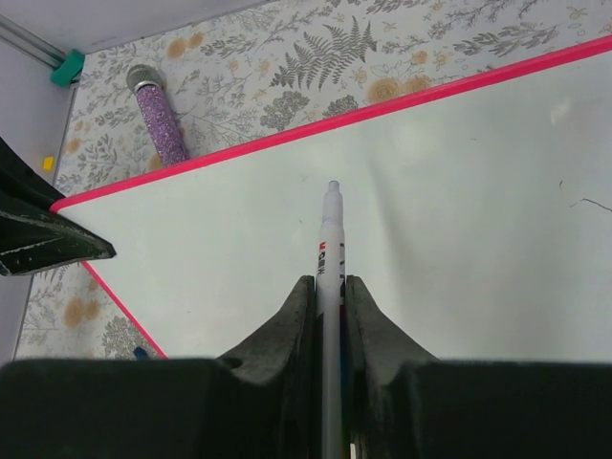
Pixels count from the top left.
depth of the board at (497, 240) relative to the white marker at (331, 240), how much more
Just about 10.1 centimetres.
Given the spot at pixel (423, 174) and the purple glitter microphone at (158, 120), return the one closer to the camera.
That's the spot at pixel (423, 174).
Please compute the straight-line distance between the white marker at (331, 240) and the purple glitter microphone at (158, 120).
~54.6 centimetres
how far is the board at (497, 240) from the spot at pixel (423, 174) in real life
About 6.3 centimetres.
What's the range from the camera to the spot at pixel (392, 88)?
49.4 centimetres or so.
Does the spot at pixel (137, 84) appear deeper in the image than the spot at pixel (451, 58)?
yes
